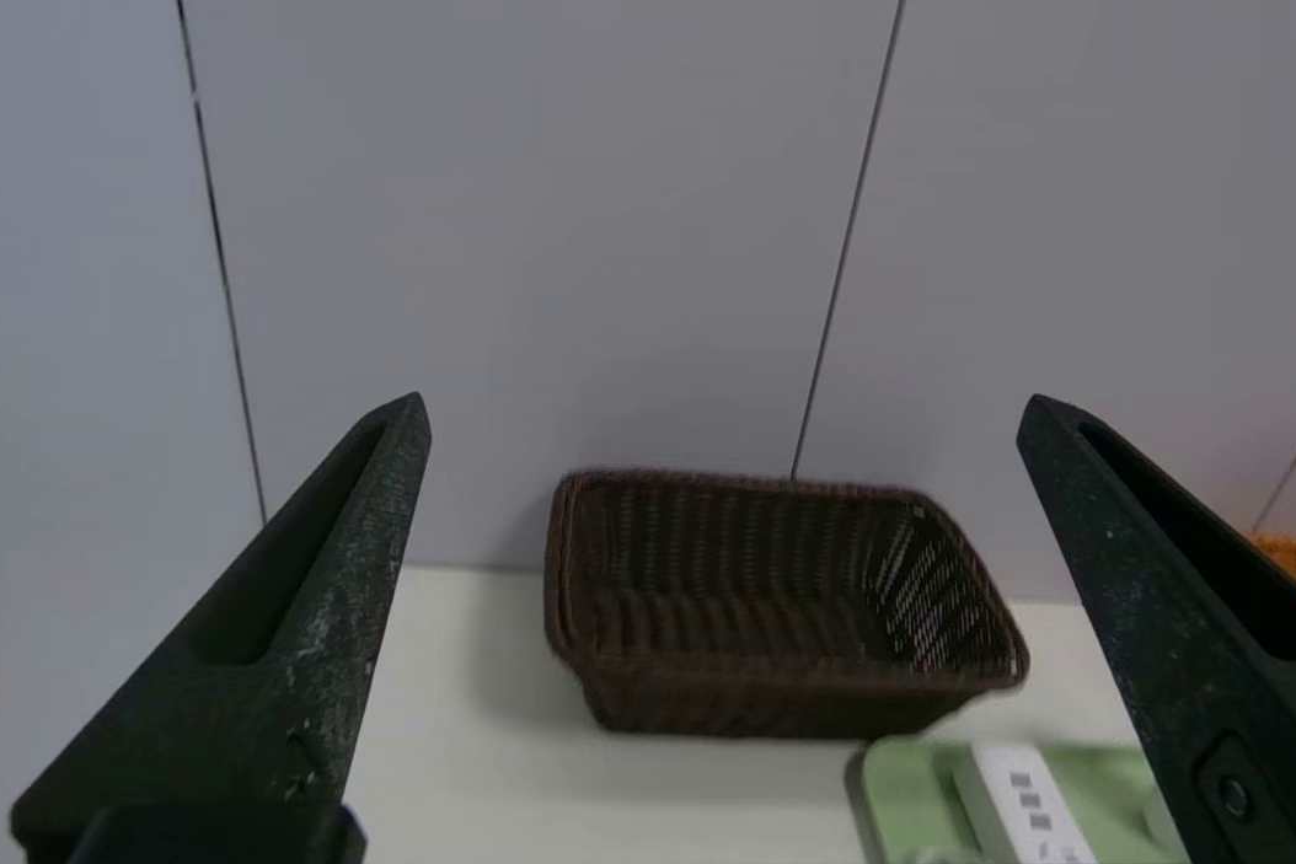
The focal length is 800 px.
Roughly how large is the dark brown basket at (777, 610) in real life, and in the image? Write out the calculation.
Real size ~ 29.5 cm
Edges: (545, 596), (1012, 620)
Apparent size = sqrt((1012 - 545)**2 + (620 - 596)**2) = 468 px
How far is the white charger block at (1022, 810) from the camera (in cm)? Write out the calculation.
Real size ~ 5.6 cm
Edges: (976, 835), (1059, 791)
Apparent size = sqrt((1059 - 976)**2 + (835 - 791)**2) = 94 px
Distance from the camera = focal length * real size / apparent size = 800 * 5.6 / 94 = 47.7 cm
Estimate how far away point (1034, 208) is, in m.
0.50
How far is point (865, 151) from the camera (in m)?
0.48
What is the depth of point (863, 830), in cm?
47.3
